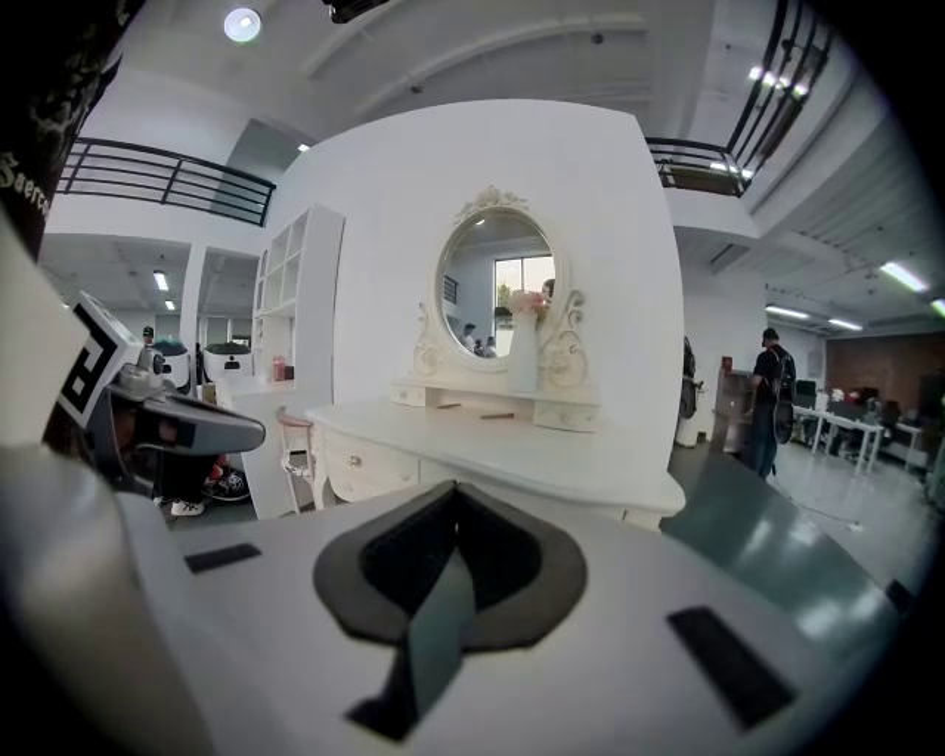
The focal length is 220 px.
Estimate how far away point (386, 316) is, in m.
1.014
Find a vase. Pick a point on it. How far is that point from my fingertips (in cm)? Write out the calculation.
Where the fingertips would meet: pixel (450, 482), depth ≈ 10.7 cm
Vase: pixel (523, 353), depth ≈ 63.1 cm
Forward = object depth - fingertip depth = 63.1 - 10.7 = 52.4 cm
Right of the fingertips ≈ 17.7 cm
Down from the fingertips ≈ -12.4 cm
Distance = √(forward² + right² + down²) = √(52.4² + 17.7² + (-12.4)²) = 56.7 cm
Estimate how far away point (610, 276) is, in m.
0.596
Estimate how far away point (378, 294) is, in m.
1.039
